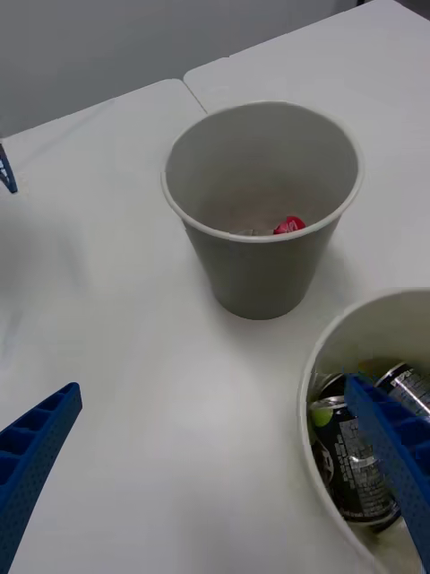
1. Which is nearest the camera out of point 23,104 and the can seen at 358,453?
the can seen at 358,453
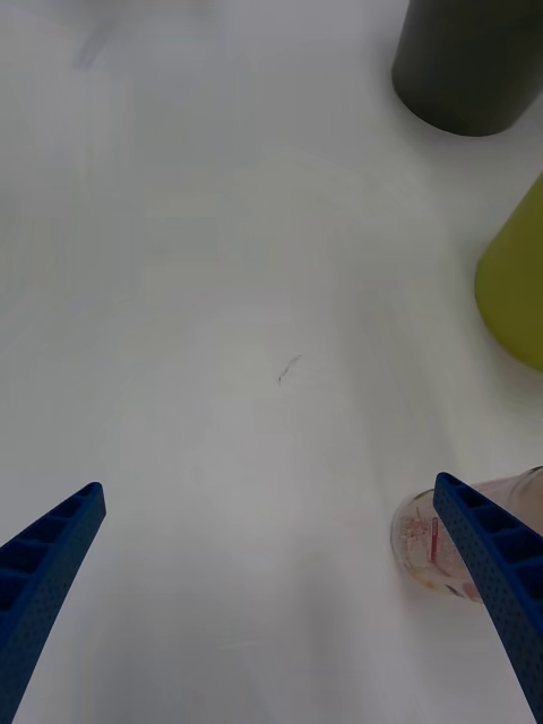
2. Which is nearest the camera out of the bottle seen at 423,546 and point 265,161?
the bottle seen at 423,546
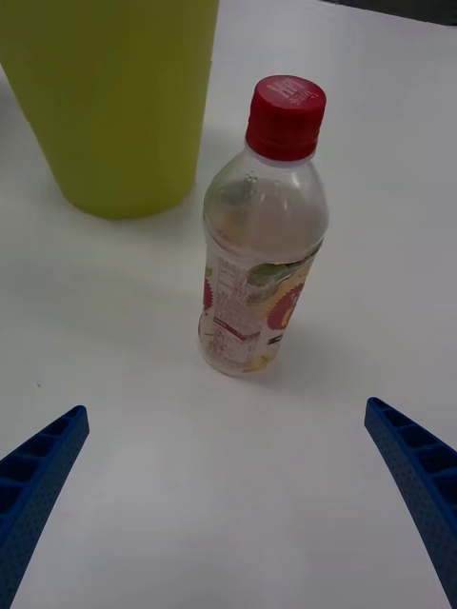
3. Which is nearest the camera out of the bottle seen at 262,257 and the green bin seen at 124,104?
the bottle
